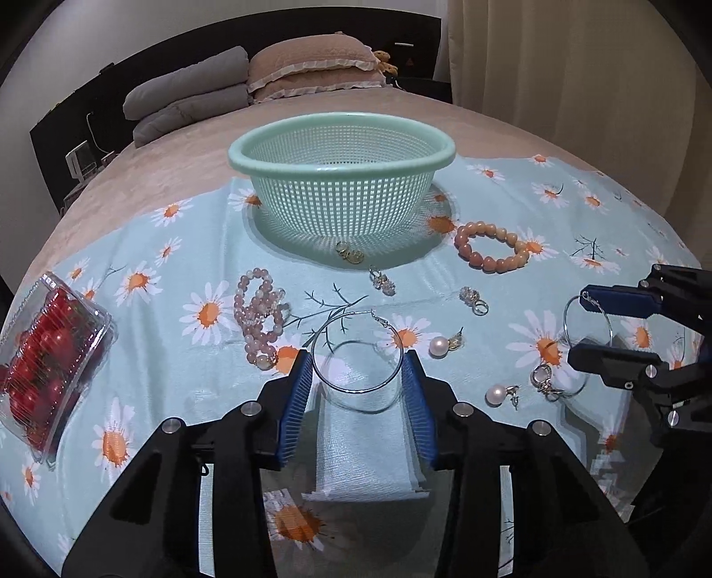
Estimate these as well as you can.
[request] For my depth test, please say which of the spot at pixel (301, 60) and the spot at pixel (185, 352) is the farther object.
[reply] The spot at pixel (301, 60)
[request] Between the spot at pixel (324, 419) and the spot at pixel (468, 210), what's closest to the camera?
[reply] The spot at pixel (324, 419)
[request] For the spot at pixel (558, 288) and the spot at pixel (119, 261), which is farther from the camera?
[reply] The spot at pixel (119, 261)
